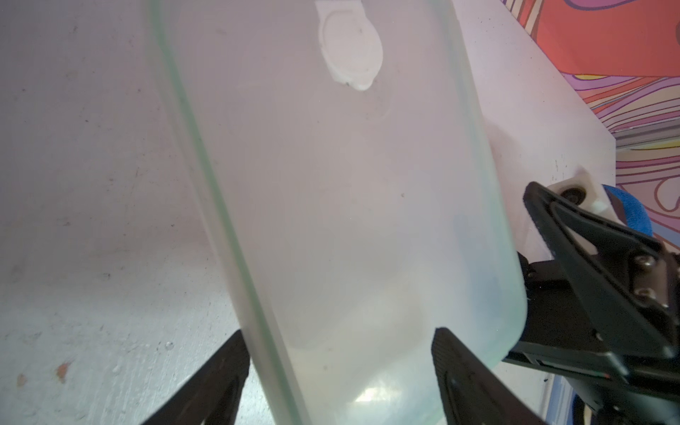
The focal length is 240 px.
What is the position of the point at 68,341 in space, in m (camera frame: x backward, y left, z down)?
(-0.109, 0.125, 0.057)

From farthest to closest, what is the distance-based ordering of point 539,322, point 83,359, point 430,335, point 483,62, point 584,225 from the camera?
point 483,62, point 430,335, point 539,322, point 584,225, point 83,359

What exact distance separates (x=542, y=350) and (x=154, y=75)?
269 mm

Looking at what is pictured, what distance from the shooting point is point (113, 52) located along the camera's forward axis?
0.12 m

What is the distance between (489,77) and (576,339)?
277 millimetres

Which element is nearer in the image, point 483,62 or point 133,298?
point 133,298

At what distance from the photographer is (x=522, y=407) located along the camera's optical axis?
60mm

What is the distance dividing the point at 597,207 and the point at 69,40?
0.34m

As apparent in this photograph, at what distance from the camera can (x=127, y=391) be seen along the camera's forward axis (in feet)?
0.39

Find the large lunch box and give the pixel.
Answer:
(331, 184)

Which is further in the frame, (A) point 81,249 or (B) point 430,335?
(B) point 430,335

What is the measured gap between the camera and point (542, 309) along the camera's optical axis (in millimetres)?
160

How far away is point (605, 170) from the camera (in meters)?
0.50

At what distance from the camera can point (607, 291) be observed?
0.11 meters

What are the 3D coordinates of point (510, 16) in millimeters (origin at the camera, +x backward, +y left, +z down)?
(-326, -232, -248)

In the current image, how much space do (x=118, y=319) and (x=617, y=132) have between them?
3.040ft

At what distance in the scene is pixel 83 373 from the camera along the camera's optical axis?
11.1 cm

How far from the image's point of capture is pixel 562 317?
0.483 ft
